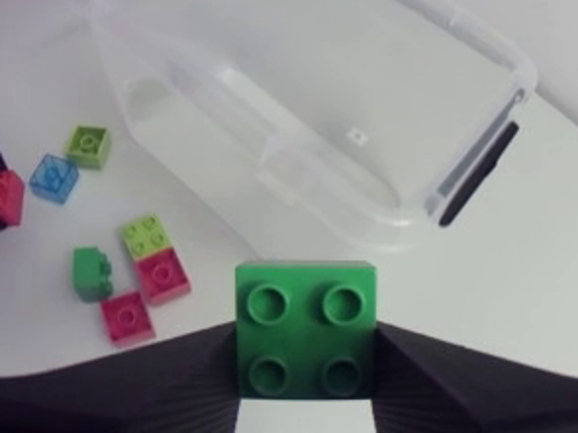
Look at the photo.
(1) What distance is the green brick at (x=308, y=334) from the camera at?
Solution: 9.6 centimetres.
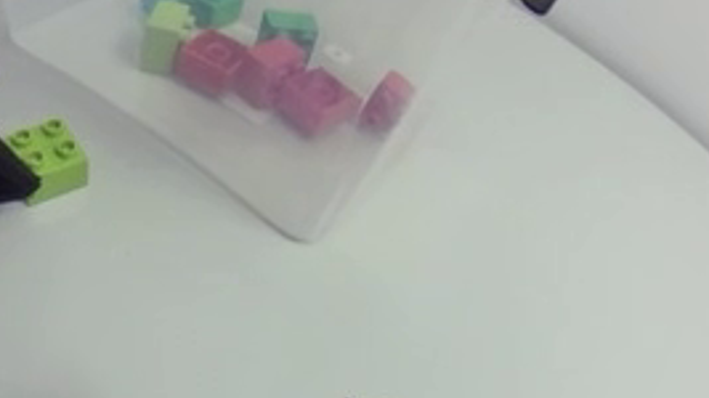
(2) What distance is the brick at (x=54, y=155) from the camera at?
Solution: 24.9 centimetres.
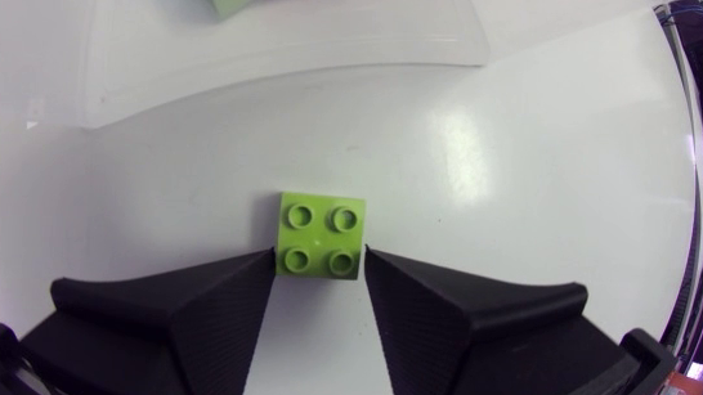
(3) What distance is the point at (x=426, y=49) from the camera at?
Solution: 13.1 centimetres.
